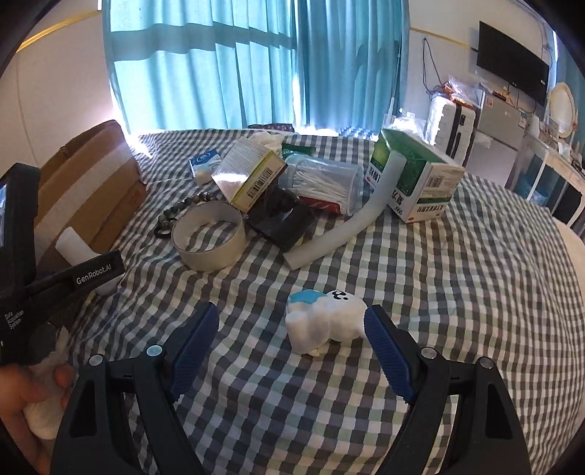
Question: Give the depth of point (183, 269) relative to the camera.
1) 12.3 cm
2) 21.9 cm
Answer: 2

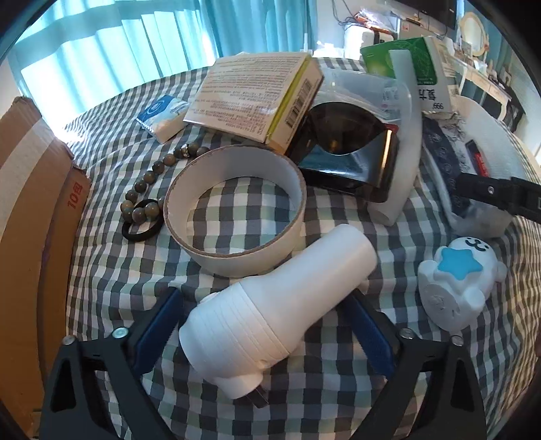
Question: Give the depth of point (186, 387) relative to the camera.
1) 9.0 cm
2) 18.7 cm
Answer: 1

